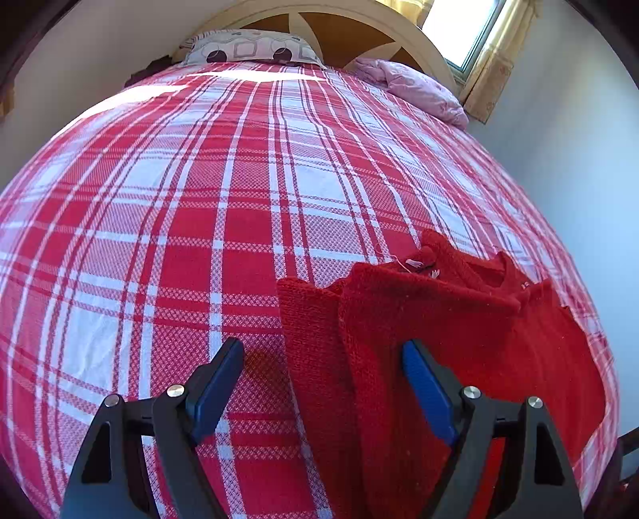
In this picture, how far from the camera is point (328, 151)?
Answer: 10.3 inches
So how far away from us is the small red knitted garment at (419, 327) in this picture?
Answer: 4.5 inches
